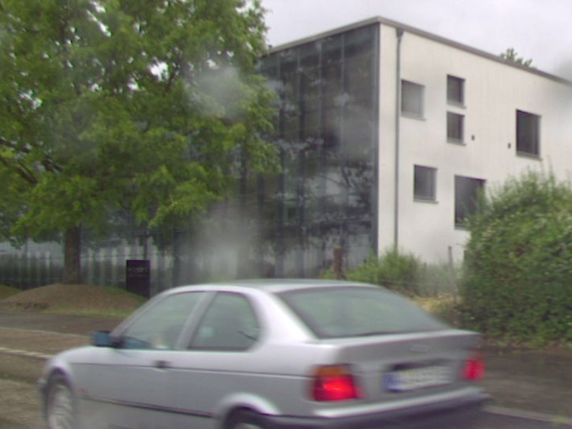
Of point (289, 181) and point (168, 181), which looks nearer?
point (168, 181)

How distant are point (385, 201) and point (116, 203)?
364 inches

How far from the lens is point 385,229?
3041cm

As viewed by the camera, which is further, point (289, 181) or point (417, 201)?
point (289, 181)

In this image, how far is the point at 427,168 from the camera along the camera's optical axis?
32032mm

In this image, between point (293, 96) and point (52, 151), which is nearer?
point (52, 151)

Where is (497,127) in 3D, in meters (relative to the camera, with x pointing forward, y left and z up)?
(34.86, -8.94, 3.62)

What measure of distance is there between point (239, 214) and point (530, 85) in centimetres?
1389

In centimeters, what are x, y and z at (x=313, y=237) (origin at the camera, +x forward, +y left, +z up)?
(3280, -114, -87)

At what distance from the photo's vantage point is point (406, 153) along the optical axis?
31350mm

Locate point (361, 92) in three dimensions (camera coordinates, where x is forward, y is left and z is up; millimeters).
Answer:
(31273, -2836, 4367)

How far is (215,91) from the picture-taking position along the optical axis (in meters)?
29.3

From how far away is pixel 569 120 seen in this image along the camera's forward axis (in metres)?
38.3

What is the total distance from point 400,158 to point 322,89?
430 cm

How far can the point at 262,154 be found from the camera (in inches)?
1156

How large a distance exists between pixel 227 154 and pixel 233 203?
486cm

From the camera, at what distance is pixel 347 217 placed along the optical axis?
105 ft

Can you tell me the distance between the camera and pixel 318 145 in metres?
33.1

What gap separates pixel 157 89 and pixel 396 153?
8.57m

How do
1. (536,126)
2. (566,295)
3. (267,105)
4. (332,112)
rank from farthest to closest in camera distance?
(536,126), (332,112), (267,105), (566,295)

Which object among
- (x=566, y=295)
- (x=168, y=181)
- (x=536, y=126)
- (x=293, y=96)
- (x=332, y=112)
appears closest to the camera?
(x=566, y=295)

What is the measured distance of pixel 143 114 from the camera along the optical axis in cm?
2800

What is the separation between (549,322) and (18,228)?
999 inches
